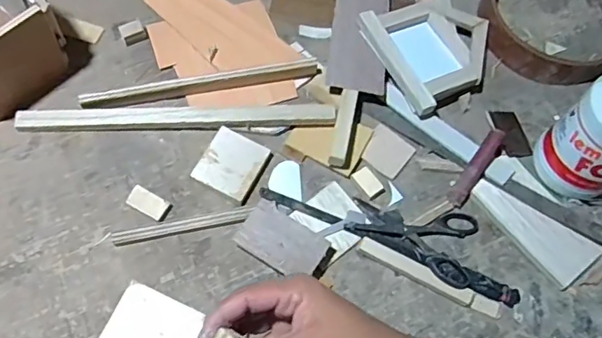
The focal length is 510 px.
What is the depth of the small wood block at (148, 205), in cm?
59.0
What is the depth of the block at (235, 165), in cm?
61.1
